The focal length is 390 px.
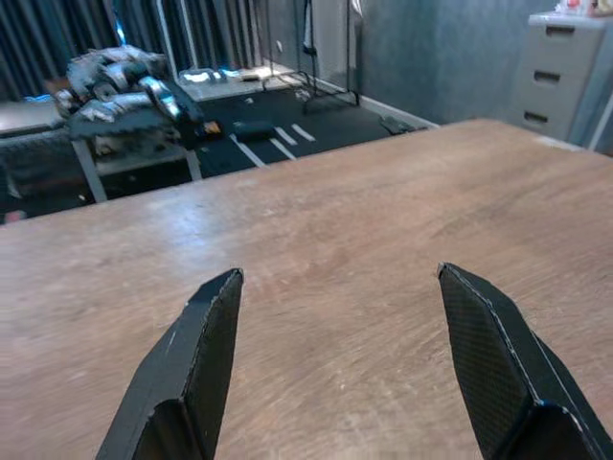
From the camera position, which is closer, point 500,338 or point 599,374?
point 500,338

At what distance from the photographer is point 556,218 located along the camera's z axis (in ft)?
1.120

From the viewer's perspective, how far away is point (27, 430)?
7.73 inches

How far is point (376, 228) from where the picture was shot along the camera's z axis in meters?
0.345

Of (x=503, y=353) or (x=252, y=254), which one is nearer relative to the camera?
(x=503, y=353)

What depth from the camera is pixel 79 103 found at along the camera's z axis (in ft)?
5.565

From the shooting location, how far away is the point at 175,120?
144.4cm

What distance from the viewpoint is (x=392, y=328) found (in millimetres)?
242

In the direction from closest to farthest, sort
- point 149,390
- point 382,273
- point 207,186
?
point 149,390
point 382,273
point 207,186

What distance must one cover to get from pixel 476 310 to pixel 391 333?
15.9 cm

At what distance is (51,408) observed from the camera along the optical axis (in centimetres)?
20.6

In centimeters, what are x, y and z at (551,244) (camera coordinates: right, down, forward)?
(19.2, 1.4, 30.9)

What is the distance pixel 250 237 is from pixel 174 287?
8.1 centimetres

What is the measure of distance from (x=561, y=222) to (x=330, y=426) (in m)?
0.273

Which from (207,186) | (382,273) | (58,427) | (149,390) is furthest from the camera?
(207,186)

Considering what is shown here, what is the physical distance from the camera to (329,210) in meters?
0.378

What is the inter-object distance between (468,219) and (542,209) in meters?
0.073

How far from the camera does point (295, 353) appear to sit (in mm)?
229

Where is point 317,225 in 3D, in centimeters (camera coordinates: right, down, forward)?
(0.6, -0.1, 35.5)

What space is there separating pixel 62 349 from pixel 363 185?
0.304 meters

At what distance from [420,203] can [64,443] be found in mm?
325

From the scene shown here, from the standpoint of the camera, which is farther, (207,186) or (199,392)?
(207,186)

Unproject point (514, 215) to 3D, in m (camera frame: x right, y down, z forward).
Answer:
(0.185, -0.011, 0.350)
